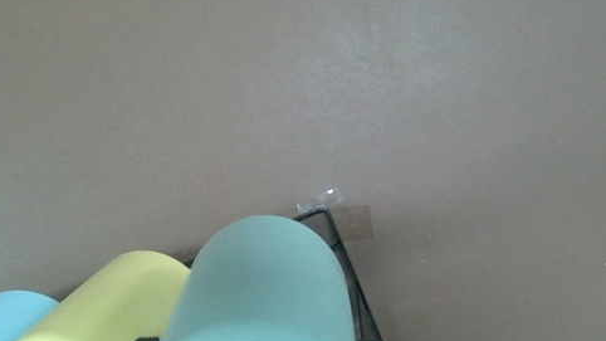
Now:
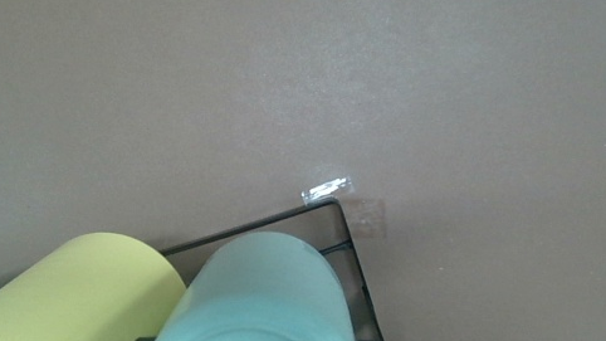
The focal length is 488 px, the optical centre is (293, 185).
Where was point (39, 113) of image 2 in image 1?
[75, 157]
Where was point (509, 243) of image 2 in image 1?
[481, 234]
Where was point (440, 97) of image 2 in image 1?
[410, 113]
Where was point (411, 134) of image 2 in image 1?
[387, 147]
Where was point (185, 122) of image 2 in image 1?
[194, 154]
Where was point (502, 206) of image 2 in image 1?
[472, 203]
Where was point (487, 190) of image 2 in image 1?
[457, 190]
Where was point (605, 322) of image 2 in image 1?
[573, 297]
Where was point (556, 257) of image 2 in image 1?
[524, 243]
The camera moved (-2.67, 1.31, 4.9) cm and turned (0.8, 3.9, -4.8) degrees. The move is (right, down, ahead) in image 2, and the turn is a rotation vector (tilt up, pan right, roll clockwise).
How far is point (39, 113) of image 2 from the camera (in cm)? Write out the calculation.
In image 1: (75, 157)
Lens distortion: small
Corrected for the turn = (75, 157) rotated by (-0.8, -3.9, 4.8) degrees = (37, 143)
Disparity in y = 143 - 113 = 30 px
Pixels from centre = 143 - 185 = -42 px
Depth = (focal length * move down - pixels from centre * move ahead) / disparity = (488 * 1.31 - (-42) * 4.9) / 30 = (639.28 - (-205.8)) / 30 = 845.08 / 30 = 28.2 cm
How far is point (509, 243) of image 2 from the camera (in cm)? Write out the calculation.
In image 1: (481, 234)
Lens distortion: small
Corrected for the turn = (481, 234) rotated by (-0.8, -3.9, 4.8) degrees = (439, 254)
Disparity in x = 439 - 509 = -70 px
Pixels from centre = 439 - 293 = 146 px
Depth = (focal length * move right - pixels from centre * move ahead) / disparity = (488 * (-2.67) - 146 * 4.9) / (-70) = (-1302.96 - 715.4) / (-70) = -2018.36 / (-70) = 28.8 cm
